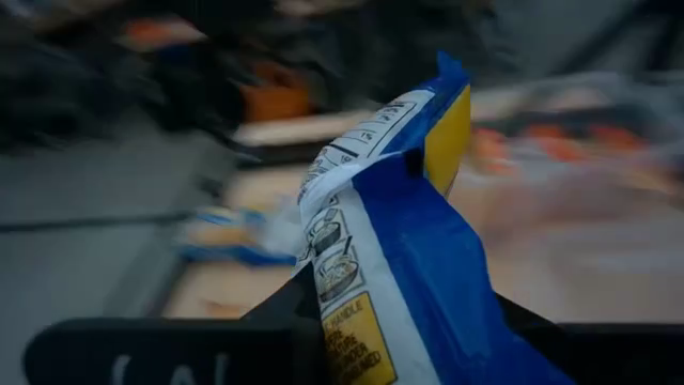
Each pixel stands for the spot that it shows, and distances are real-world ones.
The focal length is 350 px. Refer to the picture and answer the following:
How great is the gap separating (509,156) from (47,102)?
13.284 feet

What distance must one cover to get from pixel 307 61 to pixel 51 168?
2.450 m

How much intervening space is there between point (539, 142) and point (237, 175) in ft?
1.792

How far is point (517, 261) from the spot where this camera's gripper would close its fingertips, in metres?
0.398

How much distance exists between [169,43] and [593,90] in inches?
117.75

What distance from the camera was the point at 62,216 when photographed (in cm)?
238.3

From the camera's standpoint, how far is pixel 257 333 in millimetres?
35

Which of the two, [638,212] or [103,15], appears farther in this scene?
[103,15]

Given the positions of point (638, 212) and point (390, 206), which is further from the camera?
point (638, 212)

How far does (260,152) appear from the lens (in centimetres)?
74.8

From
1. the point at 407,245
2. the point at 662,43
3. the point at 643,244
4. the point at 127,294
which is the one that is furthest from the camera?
the point at 127,294

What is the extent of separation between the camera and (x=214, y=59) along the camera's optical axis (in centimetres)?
280.2

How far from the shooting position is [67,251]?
6.827 feet

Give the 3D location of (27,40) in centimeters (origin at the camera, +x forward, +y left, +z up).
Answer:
(290.0, 267.7, 131.3)

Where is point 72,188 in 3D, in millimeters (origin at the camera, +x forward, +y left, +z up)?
(2661, 2115, 53)

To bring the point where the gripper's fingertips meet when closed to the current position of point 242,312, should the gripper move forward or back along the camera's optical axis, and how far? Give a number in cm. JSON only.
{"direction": "forward", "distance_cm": 31.8}

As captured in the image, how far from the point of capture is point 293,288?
0.232ft

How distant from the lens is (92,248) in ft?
6.732

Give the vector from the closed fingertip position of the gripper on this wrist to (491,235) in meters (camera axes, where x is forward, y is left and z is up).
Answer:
(0.357, -0.188, -0.035)

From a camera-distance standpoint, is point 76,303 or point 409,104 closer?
point 409,104

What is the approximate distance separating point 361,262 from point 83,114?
409.2cm

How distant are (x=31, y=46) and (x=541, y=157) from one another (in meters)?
4.004

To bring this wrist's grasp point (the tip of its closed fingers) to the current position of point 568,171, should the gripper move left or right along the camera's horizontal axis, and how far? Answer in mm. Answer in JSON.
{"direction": "right", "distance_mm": 238}

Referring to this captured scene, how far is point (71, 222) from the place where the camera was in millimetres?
2311

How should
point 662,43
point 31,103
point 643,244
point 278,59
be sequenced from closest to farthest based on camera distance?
point 643,244 → point 662,43 → point 278,59 → point 31,103

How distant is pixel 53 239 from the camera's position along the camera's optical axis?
2205 millimetres

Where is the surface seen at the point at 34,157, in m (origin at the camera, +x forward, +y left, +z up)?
(3.236, 2.926, 0.358)
